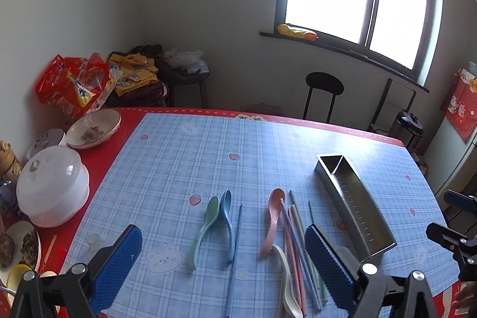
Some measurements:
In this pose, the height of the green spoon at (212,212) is 2.2 cm.
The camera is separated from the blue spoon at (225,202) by 39.5 cm.
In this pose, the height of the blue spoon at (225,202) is 3.2 cm.
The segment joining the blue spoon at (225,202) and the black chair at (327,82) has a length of 106.5 cm.
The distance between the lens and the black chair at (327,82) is 102.6 cm.
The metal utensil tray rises 4.2 cm from the table.
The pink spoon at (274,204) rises 2.1 cm from the table.
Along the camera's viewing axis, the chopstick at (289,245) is 34.5 cm out.
